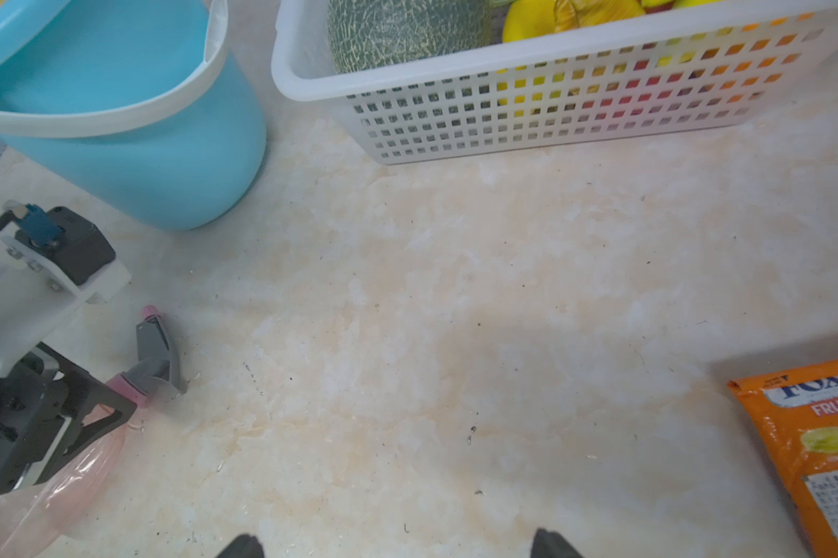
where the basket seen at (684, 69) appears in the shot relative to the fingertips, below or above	above
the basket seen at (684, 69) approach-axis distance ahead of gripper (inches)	6.8
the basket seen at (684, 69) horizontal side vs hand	right
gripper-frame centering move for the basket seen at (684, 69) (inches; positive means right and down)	[6.1, -4.8]
